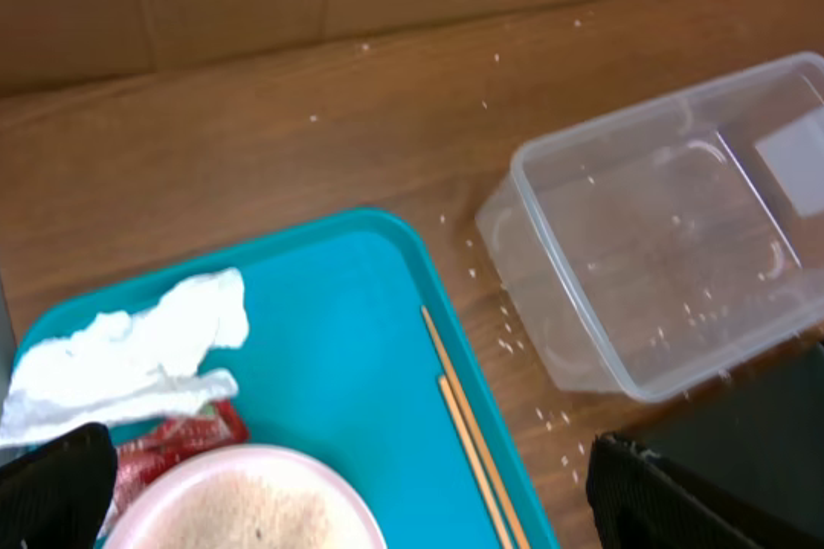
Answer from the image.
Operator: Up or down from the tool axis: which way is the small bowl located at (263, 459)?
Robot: down
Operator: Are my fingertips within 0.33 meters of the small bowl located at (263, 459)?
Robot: yes
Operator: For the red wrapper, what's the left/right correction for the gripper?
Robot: left 0.111 meters
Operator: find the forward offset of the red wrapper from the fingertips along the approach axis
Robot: 0.174 meters
